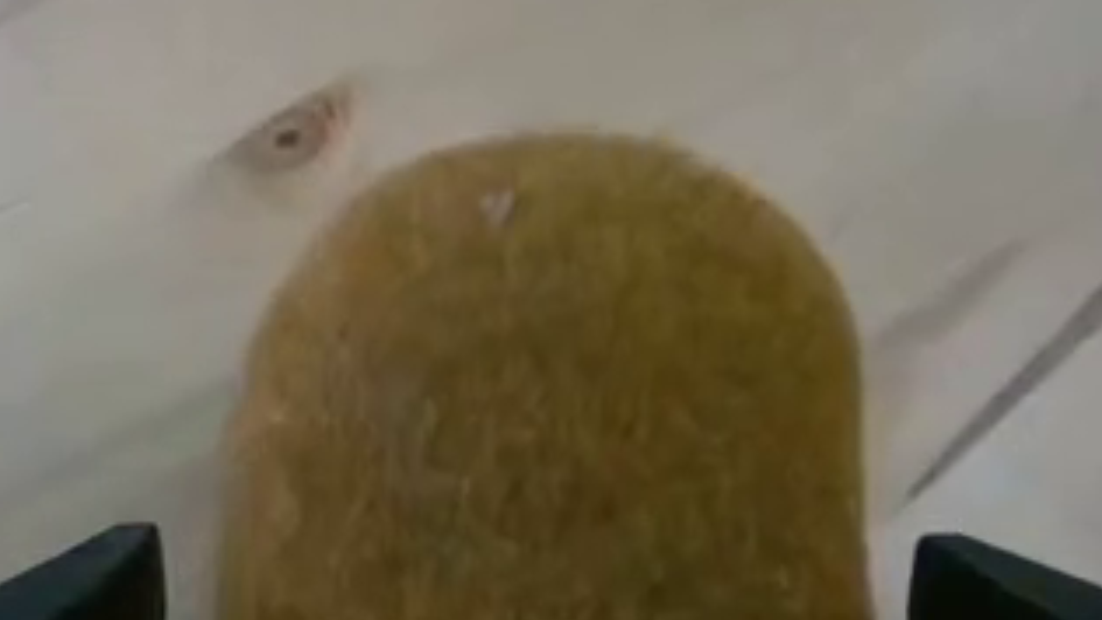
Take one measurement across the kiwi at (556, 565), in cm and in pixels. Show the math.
Real span ≈ 5.2 cm
Endpoints: (222, 565), (865, 565)
Span in pixels = 865 - 222 = 643 px
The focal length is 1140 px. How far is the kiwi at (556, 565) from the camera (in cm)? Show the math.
Distance = focal length · real span / span in pixels = 1140 · 5.2 / 643 = 9.2 cm
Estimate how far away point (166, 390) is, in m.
0.134
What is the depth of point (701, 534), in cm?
8.6
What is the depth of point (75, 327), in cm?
13.5
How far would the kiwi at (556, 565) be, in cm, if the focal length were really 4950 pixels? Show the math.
Distance = focal length · real span / span in pixels = 4950 · 5.2 / 643 = 40.0 cm
